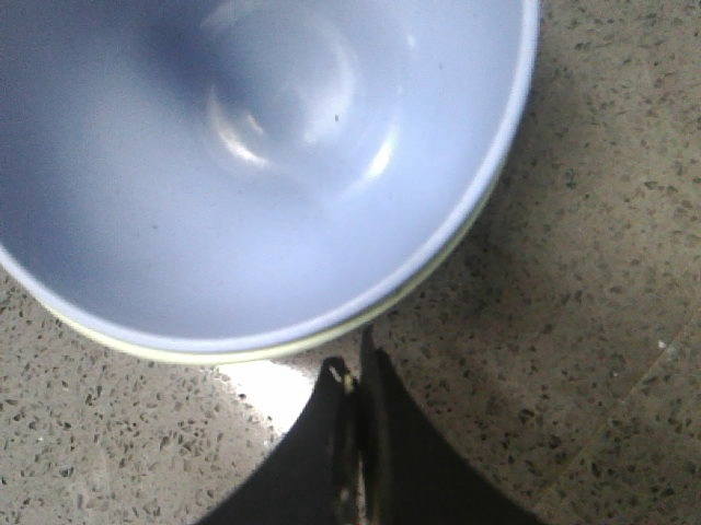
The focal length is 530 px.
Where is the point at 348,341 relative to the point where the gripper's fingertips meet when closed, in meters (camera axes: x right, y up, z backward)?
(-0.002, 0.005, -0.039)

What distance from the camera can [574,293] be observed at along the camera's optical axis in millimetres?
151

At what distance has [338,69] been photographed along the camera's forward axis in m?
0.163

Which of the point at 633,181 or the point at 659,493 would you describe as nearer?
the point at 659,493

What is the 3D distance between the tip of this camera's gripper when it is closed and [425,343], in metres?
0.042

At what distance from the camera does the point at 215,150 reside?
16.1 cm

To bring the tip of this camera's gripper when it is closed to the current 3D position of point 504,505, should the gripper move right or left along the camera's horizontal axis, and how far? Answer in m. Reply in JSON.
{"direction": "right", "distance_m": 0.017}

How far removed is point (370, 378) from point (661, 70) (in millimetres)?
134

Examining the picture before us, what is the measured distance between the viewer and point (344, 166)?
157 mm

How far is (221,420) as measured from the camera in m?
0.158

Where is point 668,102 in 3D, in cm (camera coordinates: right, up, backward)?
(9.3, 4.4, -16.0)

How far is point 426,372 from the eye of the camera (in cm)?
15.2

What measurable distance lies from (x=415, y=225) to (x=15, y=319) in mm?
140

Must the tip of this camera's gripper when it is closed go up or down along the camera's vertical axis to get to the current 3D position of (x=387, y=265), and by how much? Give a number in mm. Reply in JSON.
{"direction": "up", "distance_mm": 29}

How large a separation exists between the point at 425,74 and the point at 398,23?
0.064ft

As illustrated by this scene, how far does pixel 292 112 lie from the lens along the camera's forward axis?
164 millimetres

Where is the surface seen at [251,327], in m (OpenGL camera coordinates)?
(-0.020, -0.015, -0.106)

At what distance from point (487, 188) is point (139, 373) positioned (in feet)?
0.401

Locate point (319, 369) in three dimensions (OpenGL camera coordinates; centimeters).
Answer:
(-1.0, -3.4, -15.6)

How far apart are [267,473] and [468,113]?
0.086 meters

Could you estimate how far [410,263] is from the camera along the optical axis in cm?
9.8

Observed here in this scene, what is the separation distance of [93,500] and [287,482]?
120mm

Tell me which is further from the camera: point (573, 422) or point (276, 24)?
point (276, 24)

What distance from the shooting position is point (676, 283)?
0.486 feet
